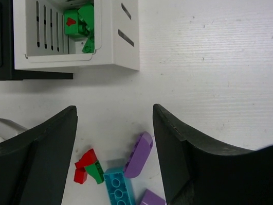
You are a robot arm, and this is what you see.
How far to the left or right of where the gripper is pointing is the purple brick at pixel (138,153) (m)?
0.028 m to the right.
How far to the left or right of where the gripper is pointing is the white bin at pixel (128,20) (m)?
0.014 m to the right.
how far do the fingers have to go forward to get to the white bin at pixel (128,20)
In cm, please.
Around 12.9 cm.
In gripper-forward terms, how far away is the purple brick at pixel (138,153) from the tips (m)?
Around 0.022 m.
